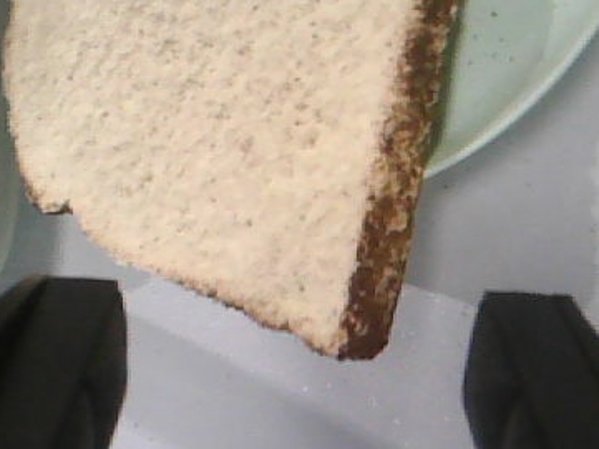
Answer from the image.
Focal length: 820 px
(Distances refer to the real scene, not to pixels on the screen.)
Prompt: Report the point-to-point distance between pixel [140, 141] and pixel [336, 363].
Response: Somewhere around 8.8 centimeters.

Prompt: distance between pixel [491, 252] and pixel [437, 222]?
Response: I'd say 1.7 centimeters.

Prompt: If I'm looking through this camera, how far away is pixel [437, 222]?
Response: Pixel [437, 222] sits about 22.1 centimeters away.

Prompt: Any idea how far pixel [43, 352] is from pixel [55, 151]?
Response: My estimate is 15.1 centimeters.

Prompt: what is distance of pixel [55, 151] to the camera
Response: It's 24.1 centimeters away.

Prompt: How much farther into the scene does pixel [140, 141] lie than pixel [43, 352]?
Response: Looks like 12.3 centimeters.

